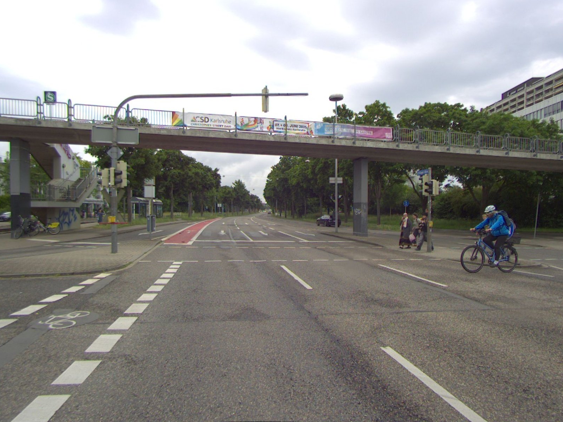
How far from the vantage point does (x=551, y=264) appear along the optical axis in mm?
10855

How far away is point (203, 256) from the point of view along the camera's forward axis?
1077 centimetres

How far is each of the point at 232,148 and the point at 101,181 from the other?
1018 centimetres

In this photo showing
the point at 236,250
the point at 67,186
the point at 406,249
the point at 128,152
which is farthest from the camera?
the point at 128,152

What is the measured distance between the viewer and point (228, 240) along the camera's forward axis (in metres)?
16.7

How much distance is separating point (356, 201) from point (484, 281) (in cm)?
1510

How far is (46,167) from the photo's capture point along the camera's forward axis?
2465 centimetres

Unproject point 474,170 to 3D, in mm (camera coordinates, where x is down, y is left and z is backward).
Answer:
(-3272, -16316, -30317)

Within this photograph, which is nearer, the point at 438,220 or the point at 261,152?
the point at 261,152

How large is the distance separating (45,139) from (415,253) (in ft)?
65.5

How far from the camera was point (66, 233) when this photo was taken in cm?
1858

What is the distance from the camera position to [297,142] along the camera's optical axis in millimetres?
20762

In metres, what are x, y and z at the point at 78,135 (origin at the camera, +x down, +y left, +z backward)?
(-3.96, 11.03, -18.29)

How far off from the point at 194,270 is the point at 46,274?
125 inches

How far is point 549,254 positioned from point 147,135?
19306mm

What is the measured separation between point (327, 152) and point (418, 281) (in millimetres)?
15158

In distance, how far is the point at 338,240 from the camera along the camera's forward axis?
715 inches

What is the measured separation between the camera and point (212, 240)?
1619cm

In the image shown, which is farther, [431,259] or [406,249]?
[406,249]

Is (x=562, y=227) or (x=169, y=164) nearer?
(x=562, y=227)

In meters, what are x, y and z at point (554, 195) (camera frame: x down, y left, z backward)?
(-1.47, -27.31, -36.31)

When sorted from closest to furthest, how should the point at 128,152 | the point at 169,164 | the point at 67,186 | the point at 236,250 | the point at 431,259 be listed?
the point at 431,259, the point at 236,250, the point at 67,186, the point at 128,152, the point at 169,164

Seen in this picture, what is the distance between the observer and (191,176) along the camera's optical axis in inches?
1856
